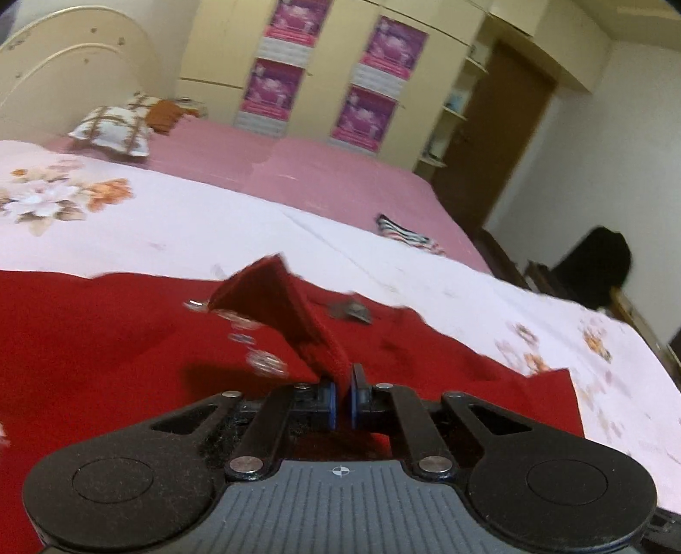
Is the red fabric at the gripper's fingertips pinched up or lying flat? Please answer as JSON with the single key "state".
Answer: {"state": "pinched up"}
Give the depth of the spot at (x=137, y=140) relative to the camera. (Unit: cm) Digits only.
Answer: 105.1
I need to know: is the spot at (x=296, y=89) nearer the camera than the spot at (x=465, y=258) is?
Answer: No
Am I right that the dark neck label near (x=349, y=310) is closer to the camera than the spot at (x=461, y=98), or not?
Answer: Yes
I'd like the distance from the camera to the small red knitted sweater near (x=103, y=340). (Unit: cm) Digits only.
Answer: 17.2
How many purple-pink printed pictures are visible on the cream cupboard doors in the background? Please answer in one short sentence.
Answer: There are four purple-pink printed pictures on the cupboard doors.
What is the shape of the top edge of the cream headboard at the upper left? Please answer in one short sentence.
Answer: The top edge of the headboard is curved like an arch.
